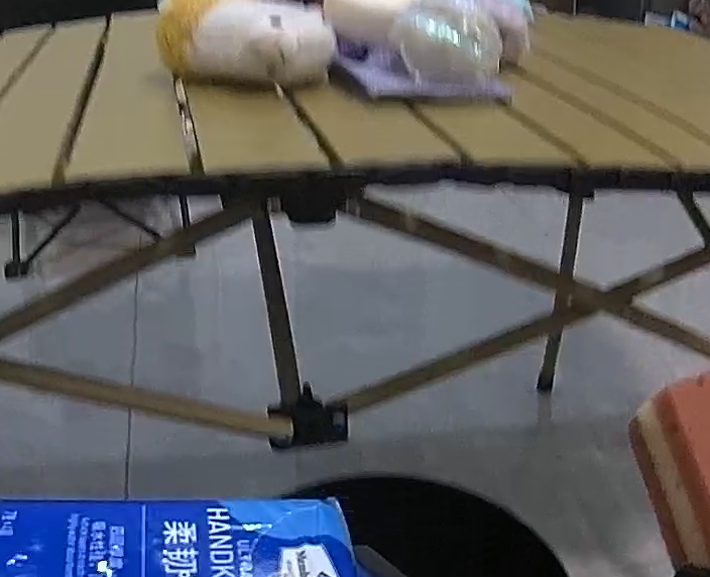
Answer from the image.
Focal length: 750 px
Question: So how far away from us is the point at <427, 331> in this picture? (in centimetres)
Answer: 114.4

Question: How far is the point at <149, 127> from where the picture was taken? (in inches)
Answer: 14.3

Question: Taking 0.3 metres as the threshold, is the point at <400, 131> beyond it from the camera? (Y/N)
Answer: Y.

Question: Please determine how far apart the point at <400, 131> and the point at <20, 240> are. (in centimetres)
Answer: 122.0

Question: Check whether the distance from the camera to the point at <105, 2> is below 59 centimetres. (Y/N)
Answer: N.

